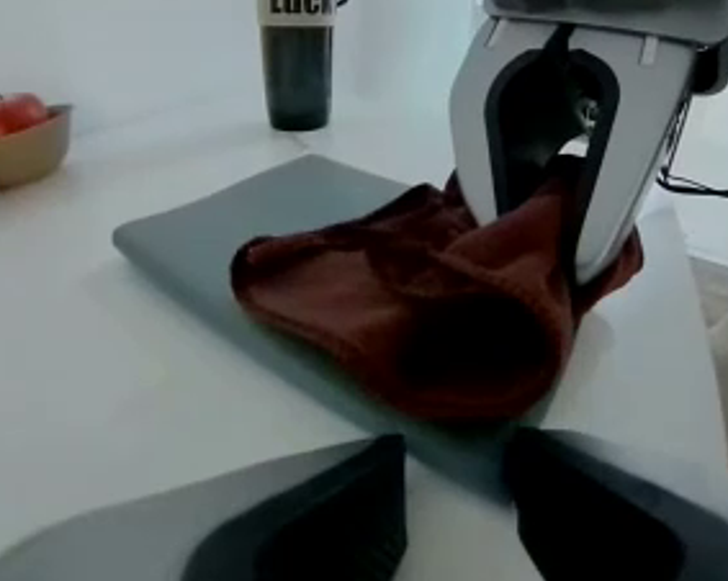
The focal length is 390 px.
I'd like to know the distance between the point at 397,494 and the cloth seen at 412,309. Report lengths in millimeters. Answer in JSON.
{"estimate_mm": 53}
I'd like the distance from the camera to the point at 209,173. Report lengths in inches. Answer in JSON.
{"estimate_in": 12.2}
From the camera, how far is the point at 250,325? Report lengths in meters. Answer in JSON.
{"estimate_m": 0.159}
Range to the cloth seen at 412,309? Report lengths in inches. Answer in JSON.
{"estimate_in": 4.6}
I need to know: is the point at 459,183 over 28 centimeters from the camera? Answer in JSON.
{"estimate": false}
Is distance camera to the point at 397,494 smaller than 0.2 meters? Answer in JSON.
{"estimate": true}
